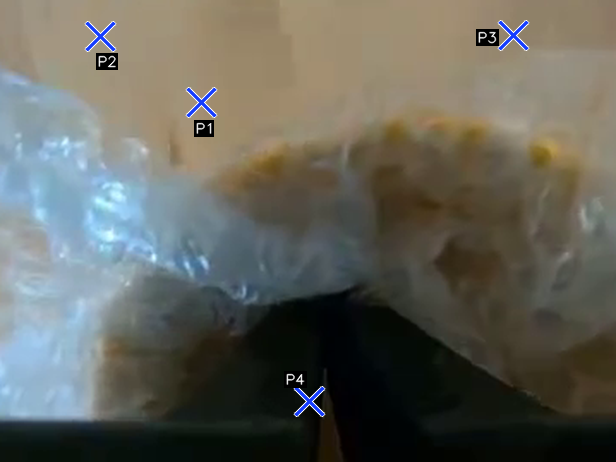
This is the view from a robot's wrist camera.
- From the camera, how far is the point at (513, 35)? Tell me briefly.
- The camera depth at the point at (513, 35) is 0.151m.
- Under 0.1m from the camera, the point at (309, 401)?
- yep
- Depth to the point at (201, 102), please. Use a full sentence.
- The distance from the camera to the point at (201, 102) is 0.160m.
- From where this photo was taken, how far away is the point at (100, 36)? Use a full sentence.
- The range from the camera to the point at (100, 36) is 0.163m.
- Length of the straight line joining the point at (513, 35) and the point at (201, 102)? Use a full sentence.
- The real-world distance between the point at (513, 35) and the point at (201, 102) is approximately 0.088m.
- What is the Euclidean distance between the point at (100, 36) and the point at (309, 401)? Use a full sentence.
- The point at (309, 401) lies at a distance from the point at (100, 36) of about 0.142m.
